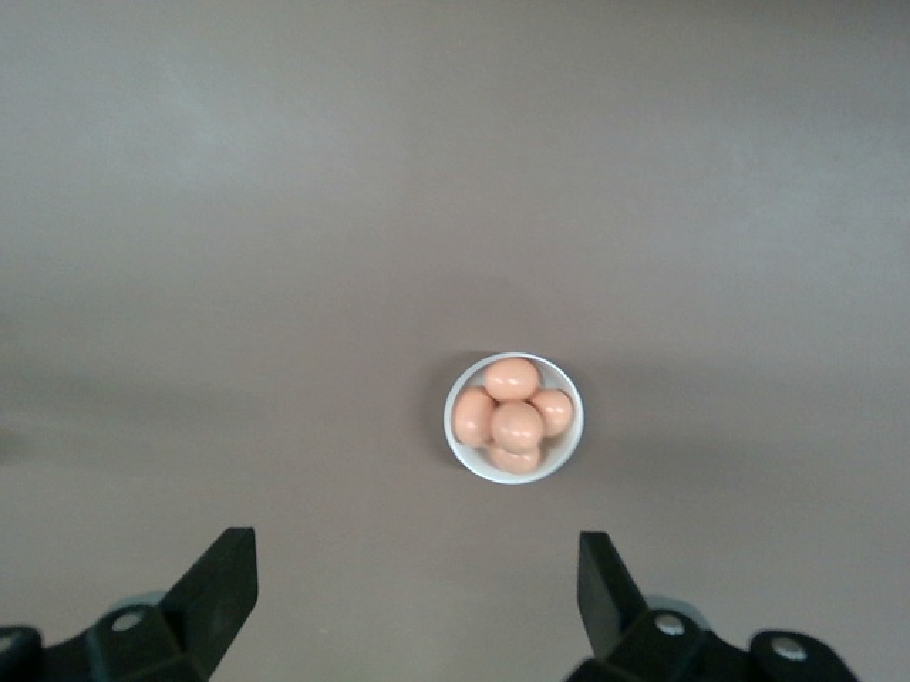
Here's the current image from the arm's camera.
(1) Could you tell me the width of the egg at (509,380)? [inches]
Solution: 1.9in.
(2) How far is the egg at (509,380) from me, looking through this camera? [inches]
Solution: 18.4in.
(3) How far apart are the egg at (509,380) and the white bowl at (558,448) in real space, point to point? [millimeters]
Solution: 80mm.
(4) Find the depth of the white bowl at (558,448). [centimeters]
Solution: 48.9cm.
